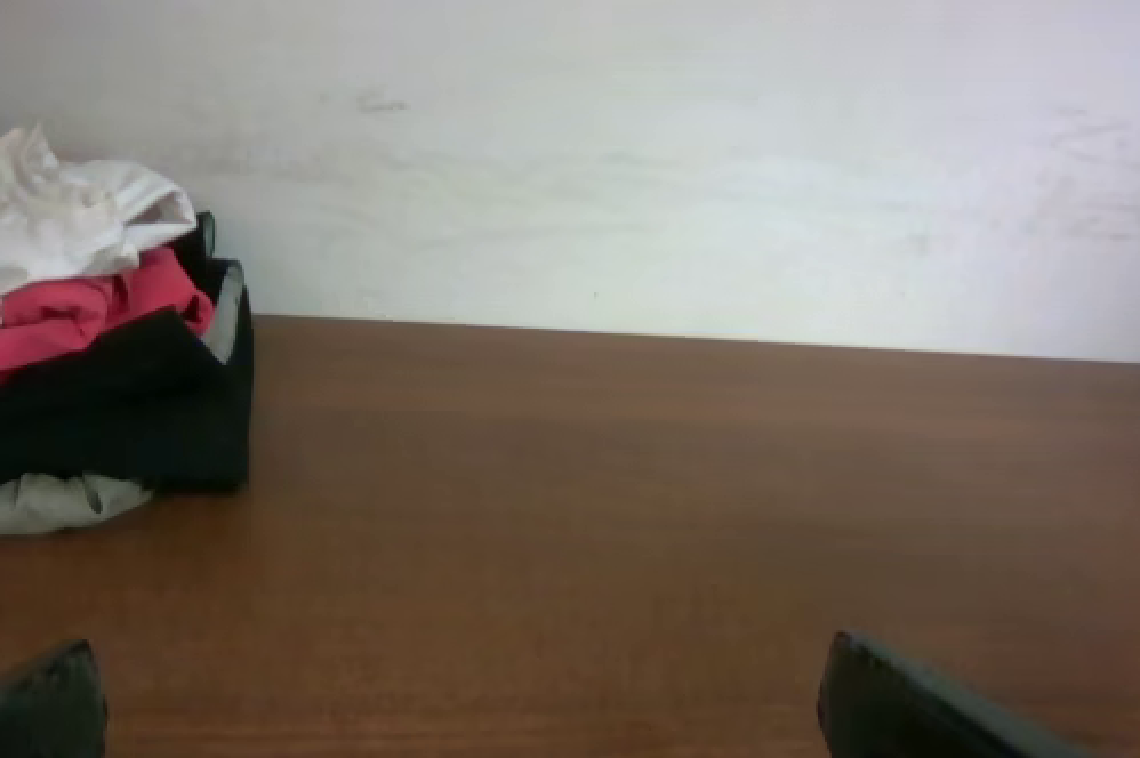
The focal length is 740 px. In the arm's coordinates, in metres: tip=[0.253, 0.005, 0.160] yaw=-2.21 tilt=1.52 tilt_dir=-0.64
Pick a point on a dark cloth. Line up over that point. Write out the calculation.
Dark cloth: at (133, 409)
Where the gripper would land: below the picture
Gap right in the picture ≈ -0.169 m
Gap up in the picture ≈ 0.277 m
Picture right, in the arm's axes = (cos(yaw), sin(yaw)) = (cos(-2.21), sin(-2.21)) = (-0.597, -0.803)
Picture up, in the arm's axes = (-sin(yaw), cos(yaw)) = (0.803, -0.597)
Move = gap right × picture right + gap up × picture up = -0.169 × (-0.597, -0.803) + 0.277 × (0.803, -0.597) = (0.323, -0.030) m
New position = tip + move = (0.253, 0.005) + (0.323, -0.030) = (0.576, -0.025) m
Distance to move = √(0.323² + (-0.030)²) = 0.324 m
Lined up to begin with (within 0.02 m)? 0.324 ≥ 0.02, so no
